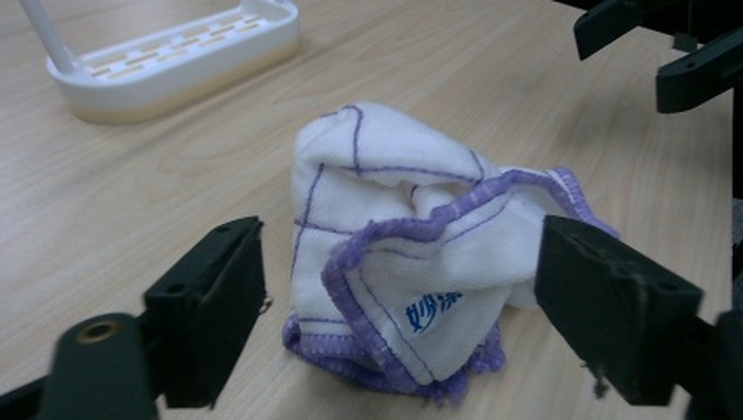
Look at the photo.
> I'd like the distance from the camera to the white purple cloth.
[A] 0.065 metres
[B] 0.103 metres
B
